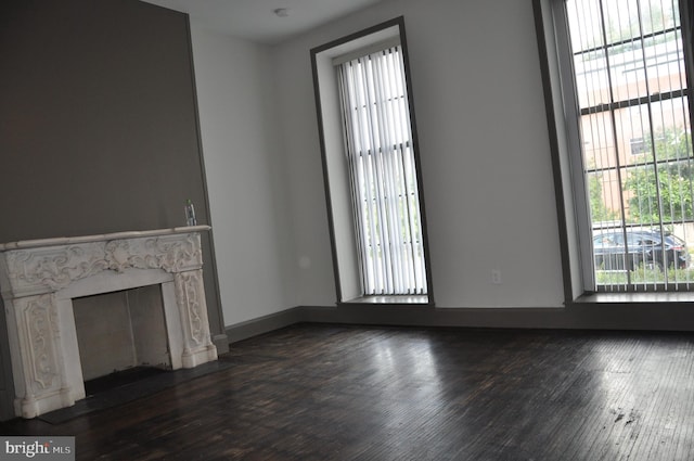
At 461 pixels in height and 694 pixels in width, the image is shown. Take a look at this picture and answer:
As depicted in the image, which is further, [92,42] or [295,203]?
[295,203]

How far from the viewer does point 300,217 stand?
6.25 m

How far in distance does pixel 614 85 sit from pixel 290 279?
3733mm

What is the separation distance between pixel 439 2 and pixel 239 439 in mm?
4029

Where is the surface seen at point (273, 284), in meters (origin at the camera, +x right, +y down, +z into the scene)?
(-0.80, 0.59, 6.00)

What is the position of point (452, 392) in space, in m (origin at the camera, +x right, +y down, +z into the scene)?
(0.63, 0.96, 3.27)

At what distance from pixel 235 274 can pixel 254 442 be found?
2.89 metres

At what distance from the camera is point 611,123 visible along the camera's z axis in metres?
4.35

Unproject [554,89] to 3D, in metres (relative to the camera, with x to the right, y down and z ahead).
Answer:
(1.69, -1.15, 4.49)

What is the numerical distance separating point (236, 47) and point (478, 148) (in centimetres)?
281

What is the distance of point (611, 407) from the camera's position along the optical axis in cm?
276

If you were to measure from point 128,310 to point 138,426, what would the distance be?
1.68 meters

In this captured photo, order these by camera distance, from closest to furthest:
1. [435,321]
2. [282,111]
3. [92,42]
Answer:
[92,42], [435,321], [282,111]

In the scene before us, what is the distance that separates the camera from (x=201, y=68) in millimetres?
5449

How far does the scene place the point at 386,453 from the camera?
8.29ft

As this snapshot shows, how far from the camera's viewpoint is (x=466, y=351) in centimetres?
414

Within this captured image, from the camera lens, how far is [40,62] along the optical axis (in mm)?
4039

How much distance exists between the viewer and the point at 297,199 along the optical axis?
6.25 m

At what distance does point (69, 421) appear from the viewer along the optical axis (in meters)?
3.55

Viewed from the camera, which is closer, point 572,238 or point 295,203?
point 572,238

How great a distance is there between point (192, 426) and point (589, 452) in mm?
2124

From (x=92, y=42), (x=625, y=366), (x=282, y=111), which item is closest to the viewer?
(x=625, y=366)

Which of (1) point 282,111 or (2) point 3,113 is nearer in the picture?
(2) point 3,113
